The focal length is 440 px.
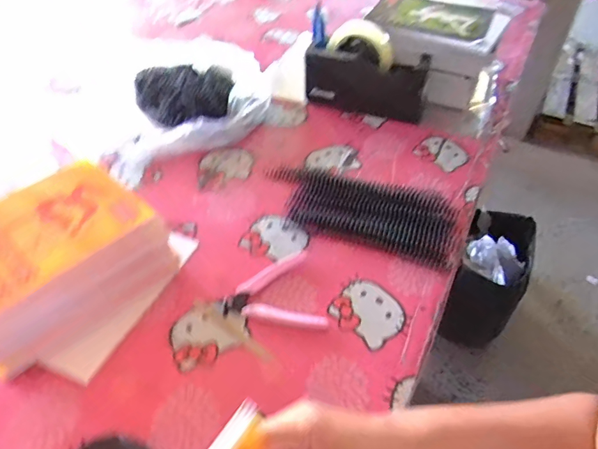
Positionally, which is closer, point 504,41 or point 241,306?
point 241,306

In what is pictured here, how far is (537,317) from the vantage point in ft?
4.742

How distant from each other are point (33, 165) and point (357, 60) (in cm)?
51.6

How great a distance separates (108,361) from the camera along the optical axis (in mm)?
449

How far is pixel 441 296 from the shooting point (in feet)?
1.633

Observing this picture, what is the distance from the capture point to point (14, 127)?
759 mm

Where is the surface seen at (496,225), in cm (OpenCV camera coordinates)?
(60.9, 0.2, 132.5)

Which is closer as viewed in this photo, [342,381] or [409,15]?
[342,381]

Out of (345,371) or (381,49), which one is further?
(381,49)

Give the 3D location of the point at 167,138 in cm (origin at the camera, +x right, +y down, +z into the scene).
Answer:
(-19.1, -12.4, 65.3)

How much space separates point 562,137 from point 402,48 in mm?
1686

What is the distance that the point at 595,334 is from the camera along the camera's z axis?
1.371 meters

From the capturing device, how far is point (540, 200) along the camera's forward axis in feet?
5.065

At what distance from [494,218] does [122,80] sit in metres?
1.070

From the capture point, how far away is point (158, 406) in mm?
421

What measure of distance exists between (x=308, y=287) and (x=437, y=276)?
0.155 metres

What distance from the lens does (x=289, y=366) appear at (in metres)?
0.446

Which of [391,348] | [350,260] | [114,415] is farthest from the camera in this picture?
[350,260]

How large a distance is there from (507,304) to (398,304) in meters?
0.780

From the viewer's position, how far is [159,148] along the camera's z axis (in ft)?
2.122

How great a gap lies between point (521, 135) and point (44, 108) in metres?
1.892

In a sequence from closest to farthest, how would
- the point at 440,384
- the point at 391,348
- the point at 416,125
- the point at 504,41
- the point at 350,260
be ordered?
the point at 391,348, the point at 350,260, the point at 416,125, the point at 504,41, the point at 440,384

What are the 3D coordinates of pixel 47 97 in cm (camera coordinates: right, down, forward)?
(-45.7, -23.1, 83.4)
